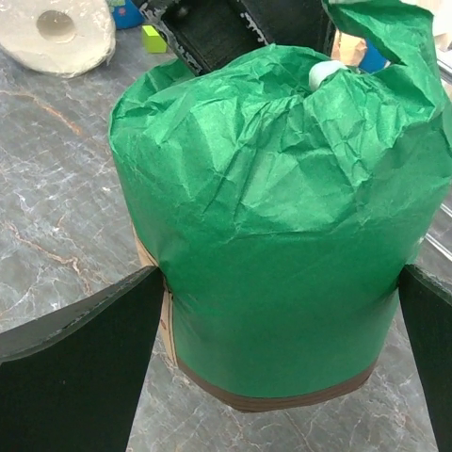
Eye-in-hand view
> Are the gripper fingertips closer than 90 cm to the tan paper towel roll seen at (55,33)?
Yes
